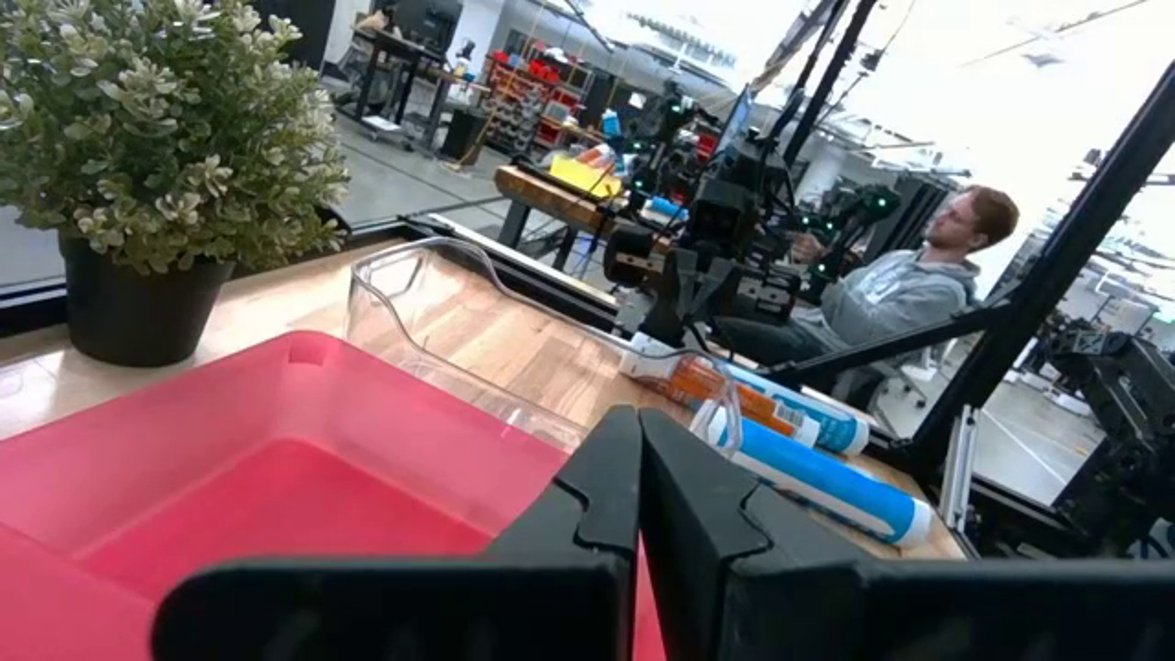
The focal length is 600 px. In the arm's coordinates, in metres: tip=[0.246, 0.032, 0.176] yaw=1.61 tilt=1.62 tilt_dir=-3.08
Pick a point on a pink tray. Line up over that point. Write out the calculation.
Pink tray: at (290, 452)
Spot straight below the gripper: below the image
Offset right in the image ≈ -0.128 m
Offset up in the image ≈ 0.212 m
Image right, in the arm's axes = (cos(yaw), sin(yaw)) = (cos(1.61), sin(1.61)) = (-0.039, 0.999)
Image up, in the arm's axes = (-sin(yaw), cos(yaw)) = (-0.999, -0.039)
Move = offset right * image right + offset up * image up = -0.128 * (-0.039, 0.999) + 0.212 * (-0.999, -0.039) = (-0.207, -0.136) m
New position = tip + move = (0.246, 0.032) + (-0.207, -0.136) = (0.039, -0.104) m
Distance to move = sqrt((-0.207)^2 + (-0.136)^2) = 0.248 m
Lined up before the move (within 0.02 m)? 0.248 >= 0.02, so no
